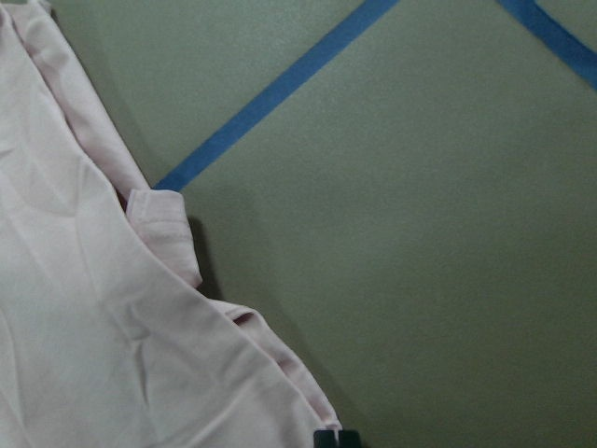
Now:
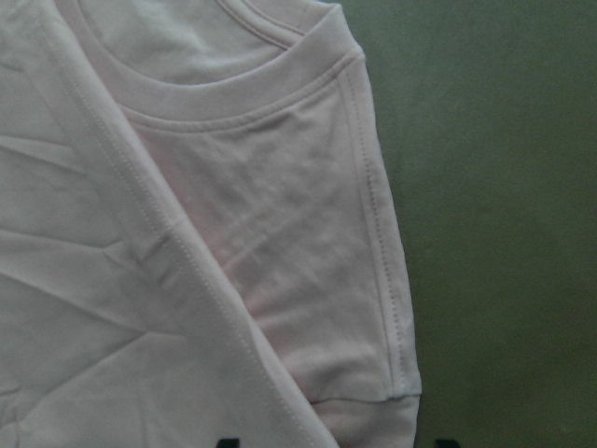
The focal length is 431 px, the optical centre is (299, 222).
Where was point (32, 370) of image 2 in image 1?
out of view
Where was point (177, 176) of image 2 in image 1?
out of view
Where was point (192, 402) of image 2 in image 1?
out of view
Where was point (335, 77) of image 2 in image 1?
out of view
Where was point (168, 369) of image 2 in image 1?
out of view
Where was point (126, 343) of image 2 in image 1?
out of view
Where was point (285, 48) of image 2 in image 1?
out of view
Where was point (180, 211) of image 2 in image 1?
out of view
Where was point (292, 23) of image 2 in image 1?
out of view
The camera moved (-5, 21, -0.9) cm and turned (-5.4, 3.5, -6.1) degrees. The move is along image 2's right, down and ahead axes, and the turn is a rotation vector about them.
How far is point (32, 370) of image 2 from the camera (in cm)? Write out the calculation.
Same point in image 1: out of view, so can't triangulate
Depth ≈ 18.7 cm
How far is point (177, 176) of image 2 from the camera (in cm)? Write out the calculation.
Same point in image 1: out of view, so can't triangulate
Depth ≈ 18.4 cm
